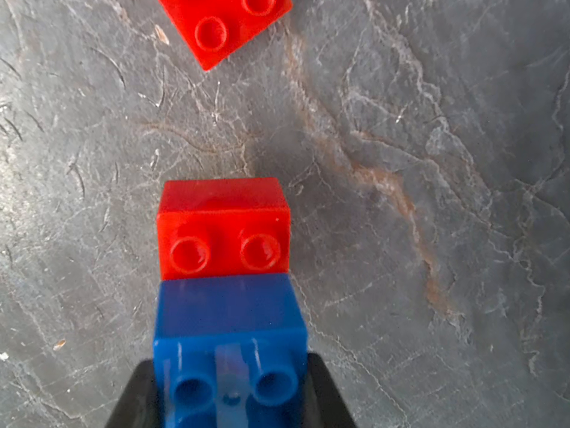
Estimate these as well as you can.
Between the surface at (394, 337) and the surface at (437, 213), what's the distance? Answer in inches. 2.3 in
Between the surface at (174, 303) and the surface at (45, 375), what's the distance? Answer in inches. 5.0 in
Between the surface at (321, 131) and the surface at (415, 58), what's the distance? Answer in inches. 1.6 in
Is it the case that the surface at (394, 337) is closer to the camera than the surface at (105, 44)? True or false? False
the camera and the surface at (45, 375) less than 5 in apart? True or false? False
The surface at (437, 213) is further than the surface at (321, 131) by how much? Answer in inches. 1.0 in
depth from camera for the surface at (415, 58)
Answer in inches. 5.7 in
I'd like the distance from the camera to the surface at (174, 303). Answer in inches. 3.6 in
